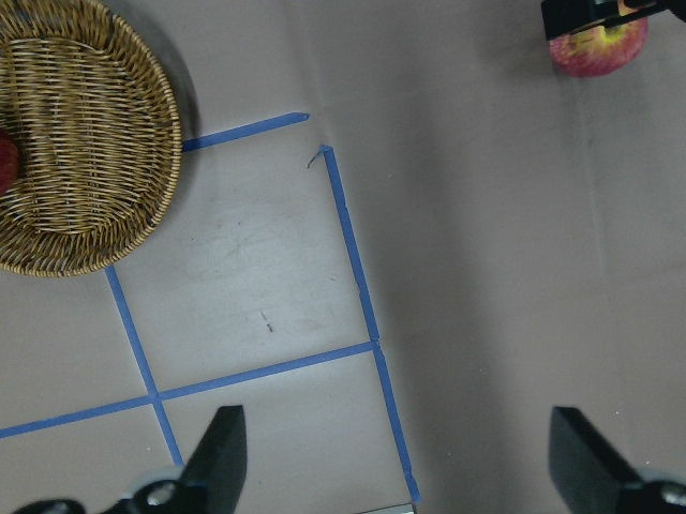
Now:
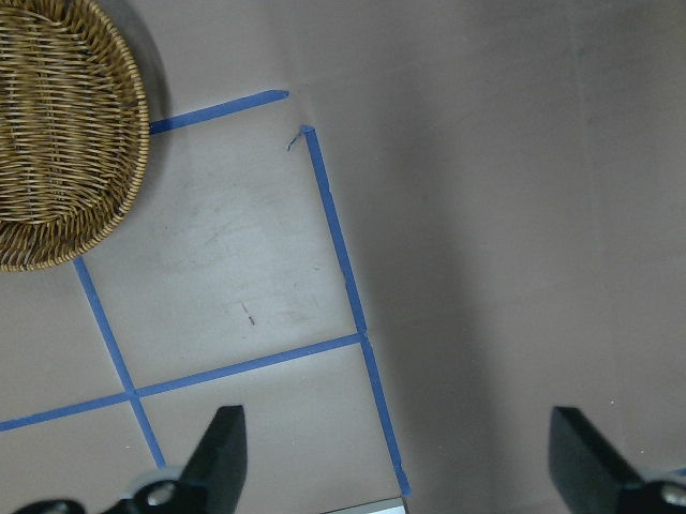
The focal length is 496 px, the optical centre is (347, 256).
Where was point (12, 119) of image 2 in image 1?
[55, 137]
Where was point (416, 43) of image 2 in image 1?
[427, 70]
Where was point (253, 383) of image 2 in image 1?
[270, 389]
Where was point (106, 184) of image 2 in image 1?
[139, 198]
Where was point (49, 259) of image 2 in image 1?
[85, 266]
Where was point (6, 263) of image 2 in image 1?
[45, 270]
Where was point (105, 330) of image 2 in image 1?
[132, 335]
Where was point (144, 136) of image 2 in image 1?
[176, 153]
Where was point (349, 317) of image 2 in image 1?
[363, 325]
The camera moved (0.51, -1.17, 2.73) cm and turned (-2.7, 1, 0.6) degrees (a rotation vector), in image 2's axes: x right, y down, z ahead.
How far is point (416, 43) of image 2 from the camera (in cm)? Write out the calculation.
Match in image 1: (427, 70)
Lens distortion: small
Without the rotation = (427, 70) rotated by (2.7, -1, -0.6) degrees = (417, 43)
Shift in x = 417 - 416 = 1 px, too small to triangulate
Depth ≈ 41.7 cm
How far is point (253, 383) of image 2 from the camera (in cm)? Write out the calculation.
Match in image 1: (270, 389)
Lens distortion: small
Without the rotation = (270, 389) rotated by (2.7, -1, -0.6) degrees = (263, 365)
Shift in y = 365 - 383 = -18 px
Pixels from centre = 365 - 256 = 109 px
Depth = (focal length × move down - pixels from centre × move ahead) / shift = (496 × (-1.17) - 109 × 2.73) / (-18) = (-580.32 - 297.57) / (-18) = -877.89 / (-18) = 48.8 cm
